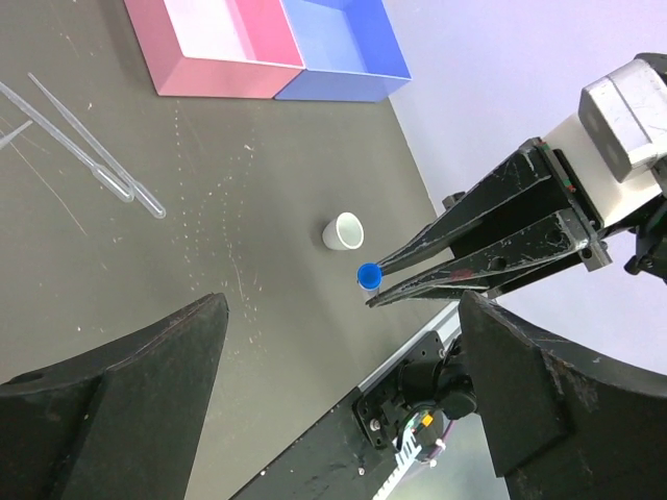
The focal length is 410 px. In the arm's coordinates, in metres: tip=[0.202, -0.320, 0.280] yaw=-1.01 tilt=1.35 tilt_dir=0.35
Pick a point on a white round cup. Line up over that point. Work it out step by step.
White round cup: at (344, 233)
Spot straight below the gripper: (126, 364)
Offset right in the picture ~ 0.211 m
Offset up in the picture ~ 0.173 m
Picture right, in the arm's axes = (cos(yaw), sin(yaw)) = (cos(-1.01), sin(-1.01)) = (0.532, -0.847)
Picture up, in the arm's axes = (-sin(yaw), cos(yaw)) = (0.847, 0.532)
Move = offset right * picture right + offset up * picture up = 0.211 * (0.532, -0.847) + 0.173 * (0.847, 0.532) = (0.259, -0.087) m
Target = tip + move = (0.202, -0.320) + (0.259, -0.087) = (0.461, -0.407) m
Length of the move = sqrt(0.259**2 + (-0.087)**2) = 0.273 m
Lined up to begin with (within 0.02 m)? 0.273 >= 0.02, so no
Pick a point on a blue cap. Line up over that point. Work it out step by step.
Blue cap: at (369, 275)
Spot straight below the gripper: (126, 364)
Offset right in the picture ~ 0.049 m
Offset up in the picture ~ 0.031 m
Picture right, in the arm's axes = (cos(yaw), sin(yaw)) = (cos(-1.01), sin(-1.01)) = (0.532, -0.847)
Picture up, in the arm's axes = (-sin(yaw), cos(yaw)) = (0.847, 0.532)
Move = offset right * picture right + offset up * picture up = 0.049 * (0.532, -0.847) + 0.031 * (0.847, 0.532) = (0.052, -0.025) m
Target = tip + move = (0.202, -0.320) + (0.052, -0.025) = (0.254, -0.345) m
Length of the move = sqrt(0.052**2 + (-0.025)**2) = 0.058 m
Lined up to begin with (within 0.02 m)? 0.058 >= 0.02, so no
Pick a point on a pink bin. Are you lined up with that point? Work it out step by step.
Pink bin: at (179, 39)
Spot straight below the gripper: (126, 364)
Offset right in the picture ~ -0.031 m, after correcting for the viewing angle (in raw pixels, the point is right of the landing spot)
Offset up in the picture ~ 0.270 m
Picture right, in the arm's axes = (cos(yaw), sin(yaw)) = (cos(-1.01), sin(-1.01)) = (0.532, -0.847)
Picture up, in the arm's axes = (-sin(yaw), cos(yaw)) = (0.847, 0.532)
Move = offset right * picture right + offset up * picture up = -0.031 * (0.532, -0.847) + 0.270 * (0.847, 0.532) = (0.212, 0.170) m
Target = tip + move = (0.202, -0.320) + (0.212, 0.170) = (0.414, -0.150) m
Length of the move = sqrt(0.212**2 + 0.170**2) = 0.272 m
Lined up (within 0.02 m)? 0.272 >= 0.02, so no
